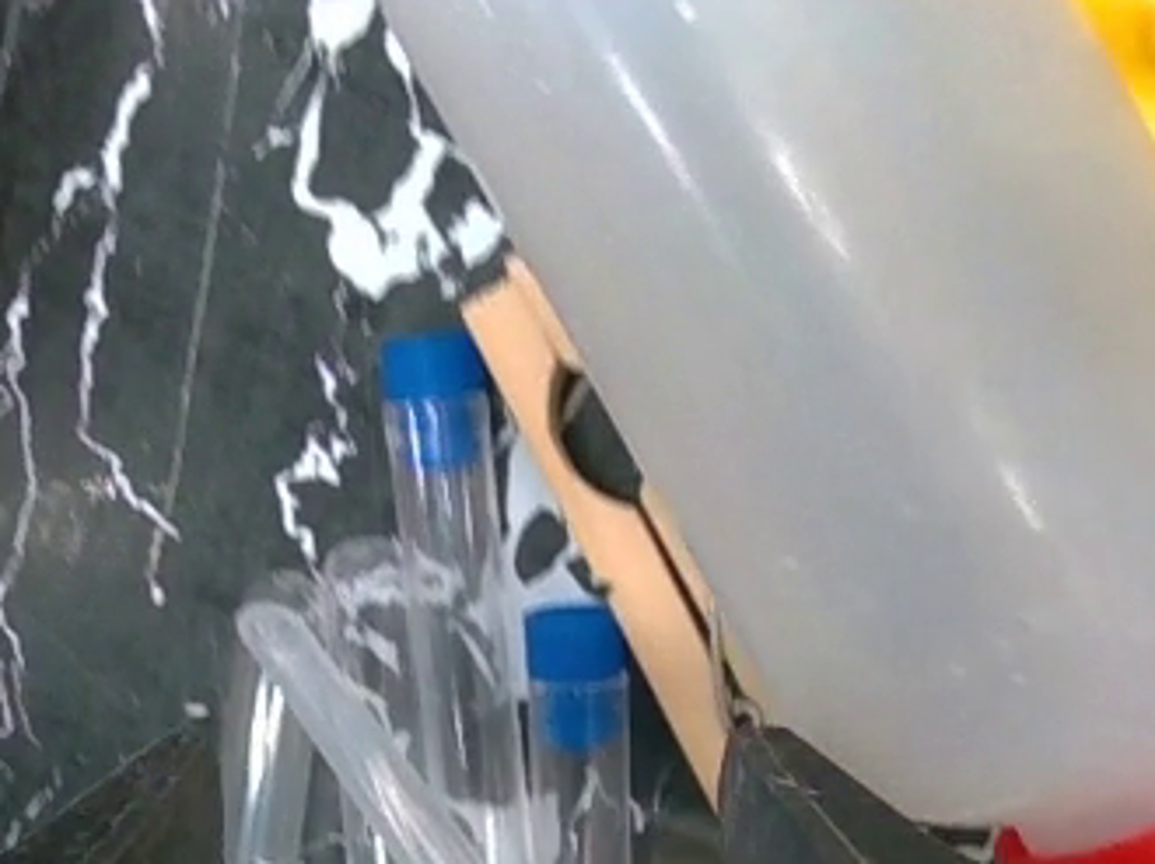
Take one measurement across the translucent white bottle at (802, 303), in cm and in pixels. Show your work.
True size ≈ 5.2 cm
Endpoints: (611, 408), (1135, 120)
Apparent size = √((1135 − 611)² + (408 − 120)²) = 598 px
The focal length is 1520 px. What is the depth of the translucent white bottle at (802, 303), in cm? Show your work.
Depth = focal length × true size / apparent size = 1520 × 5.2 / 598 = 13.2 cm
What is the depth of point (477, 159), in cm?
14.9
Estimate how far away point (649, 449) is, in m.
0.149
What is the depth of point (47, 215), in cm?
21.6
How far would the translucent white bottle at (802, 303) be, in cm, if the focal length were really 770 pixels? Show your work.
Depth = focal length × true size / apparent size = 770 × 5.2 / 598 = 6.7 cm
